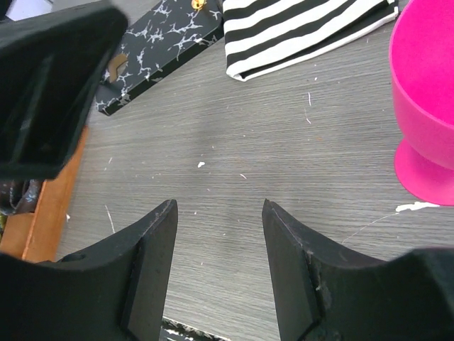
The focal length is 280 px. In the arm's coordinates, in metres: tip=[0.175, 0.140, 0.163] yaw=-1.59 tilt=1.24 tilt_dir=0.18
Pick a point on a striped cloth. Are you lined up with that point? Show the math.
Striped cloth: at (272, 35)
Where the gripper would land if lowered vertically: (299, 233)
Gap right in the image: about -0.009 m
Gap up in the image: about 0.242 m
Image right, in the arm's axes = (cos(yaw), sin(yaw)) = (cos(-1.59), sin(-1.59)) = (-0.019, -1.000)
Image up, in the arm's axes = (-sin(yaw), cos(yaw)) = (1.000, -0.019)
Move = gap right * image right + gap up * image up = -0.009 * (-0.019, -1.000) + 0.242 * (1.000, -0.019) = (0.242, 0.004) m
Goal = tip + move = (0.175, 0.140) + (0.242, 0.004) = (0.417, 0.144) m
Distance to move = sqrt(0.242^2 + 0.004^2) = 0.242 m
Lined up (within 0.02 m)? 0.242 >= 0.02, so no
